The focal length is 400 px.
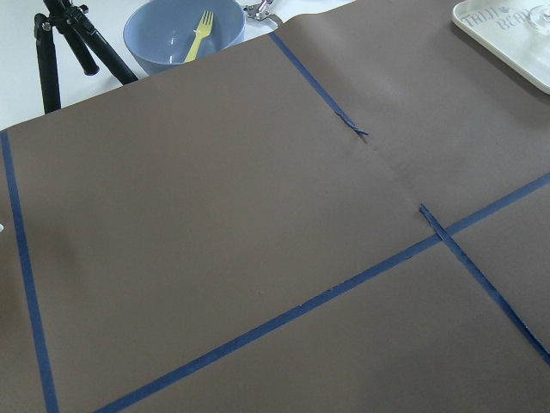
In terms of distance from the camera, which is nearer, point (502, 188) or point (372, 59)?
point (502, 188)

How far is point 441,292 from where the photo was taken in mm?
382

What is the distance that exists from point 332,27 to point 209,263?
16.27 inches

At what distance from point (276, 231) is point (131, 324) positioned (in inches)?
6.69

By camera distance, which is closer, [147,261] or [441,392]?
[441,392]

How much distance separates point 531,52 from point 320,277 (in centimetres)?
44.9

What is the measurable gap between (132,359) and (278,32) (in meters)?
0.488

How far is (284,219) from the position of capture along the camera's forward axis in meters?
0.434

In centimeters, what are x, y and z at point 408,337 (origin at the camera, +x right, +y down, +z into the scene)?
(12.0, 11.7, 36.2)

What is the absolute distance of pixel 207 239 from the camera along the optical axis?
0.426 meters

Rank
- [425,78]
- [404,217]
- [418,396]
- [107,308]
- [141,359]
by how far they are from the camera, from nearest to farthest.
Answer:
[418,396]
[141,359]
[107,308]
[404,217]
[425,78]

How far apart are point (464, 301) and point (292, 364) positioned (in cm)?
17.2

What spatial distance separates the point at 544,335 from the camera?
35.6cm

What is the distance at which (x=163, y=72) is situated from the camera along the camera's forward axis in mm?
569

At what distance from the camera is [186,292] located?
39.6cm

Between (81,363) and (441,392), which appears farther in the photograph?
(81,363)

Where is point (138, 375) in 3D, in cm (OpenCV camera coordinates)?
(-12.2, 14.9, 35.7)

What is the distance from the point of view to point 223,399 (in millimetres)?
343

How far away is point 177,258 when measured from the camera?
416mm

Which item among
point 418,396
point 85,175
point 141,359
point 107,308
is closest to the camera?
point 418,396

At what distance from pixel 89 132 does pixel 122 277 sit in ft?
0.711

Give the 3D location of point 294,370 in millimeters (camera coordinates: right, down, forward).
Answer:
(17, 142, 353)

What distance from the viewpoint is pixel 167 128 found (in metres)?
0.514
